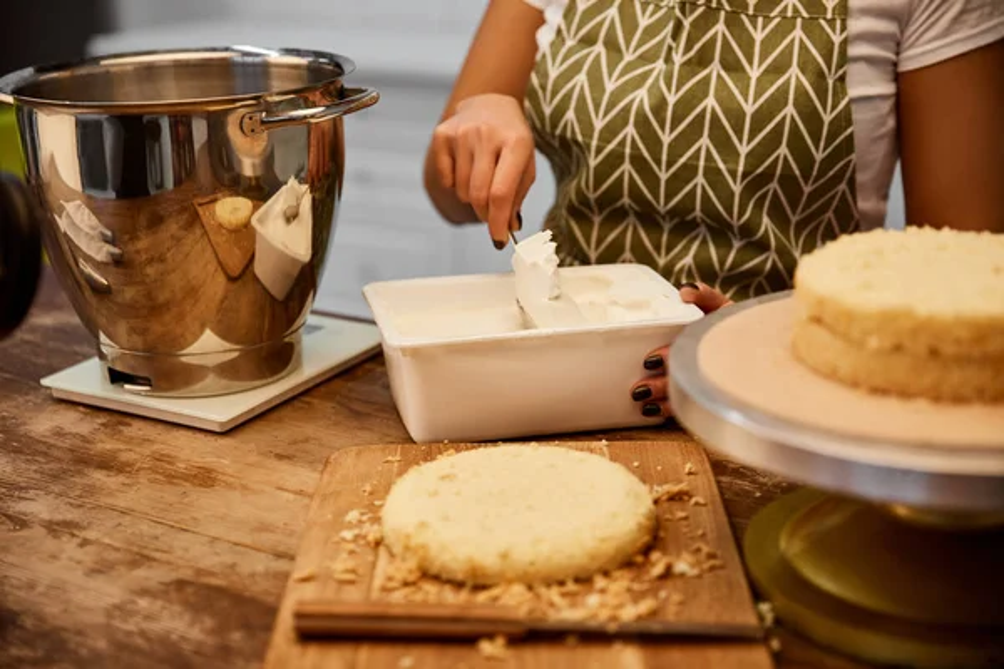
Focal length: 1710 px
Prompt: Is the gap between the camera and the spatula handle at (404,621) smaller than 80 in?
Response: yes

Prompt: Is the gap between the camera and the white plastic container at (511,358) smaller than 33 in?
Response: no

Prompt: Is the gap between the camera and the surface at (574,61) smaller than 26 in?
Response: no

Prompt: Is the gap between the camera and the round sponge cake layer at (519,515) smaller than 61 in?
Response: yes

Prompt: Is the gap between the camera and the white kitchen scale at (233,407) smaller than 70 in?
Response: yes

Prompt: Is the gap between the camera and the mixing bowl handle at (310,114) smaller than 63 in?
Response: yes

